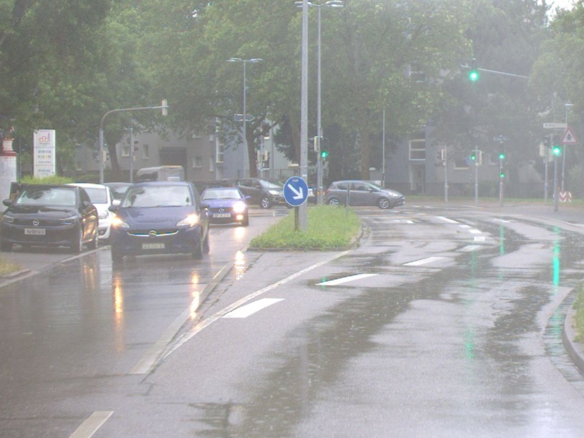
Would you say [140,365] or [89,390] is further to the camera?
[140,365]

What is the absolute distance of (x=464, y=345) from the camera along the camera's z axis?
16.9 meters

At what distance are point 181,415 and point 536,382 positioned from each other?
10.4 feet

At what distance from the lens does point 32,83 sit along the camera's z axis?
201ft

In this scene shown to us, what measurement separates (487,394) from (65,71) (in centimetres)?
4677

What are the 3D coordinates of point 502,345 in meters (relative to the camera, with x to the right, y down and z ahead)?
(1.92, 1.15, 16.84)

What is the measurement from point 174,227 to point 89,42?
89.3ft

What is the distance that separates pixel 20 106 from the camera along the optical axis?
6080 centimetres

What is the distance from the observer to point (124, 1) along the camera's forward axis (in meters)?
59.3

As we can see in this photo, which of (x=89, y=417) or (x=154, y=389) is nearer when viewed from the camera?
(x=89, y=417)

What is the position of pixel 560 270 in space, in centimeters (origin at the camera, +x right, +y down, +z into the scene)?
(1132, 219, 7757)

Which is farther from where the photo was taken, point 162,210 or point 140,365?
point 162,210

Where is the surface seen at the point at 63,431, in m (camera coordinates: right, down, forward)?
(-1.38, 1.28, 11.27)

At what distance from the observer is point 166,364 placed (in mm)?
14745

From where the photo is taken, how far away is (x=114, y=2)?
60394 mm

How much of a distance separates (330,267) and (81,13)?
33287 mm

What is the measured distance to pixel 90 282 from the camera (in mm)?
39363

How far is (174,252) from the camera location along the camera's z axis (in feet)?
112

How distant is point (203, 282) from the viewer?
34.5m

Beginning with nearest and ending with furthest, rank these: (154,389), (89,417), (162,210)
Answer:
(89,417) → (154,389) → (162,210)

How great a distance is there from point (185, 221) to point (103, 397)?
2162 cm

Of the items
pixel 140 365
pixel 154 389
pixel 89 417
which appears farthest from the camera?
pixel 140 365

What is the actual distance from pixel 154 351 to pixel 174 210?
60.7 feet
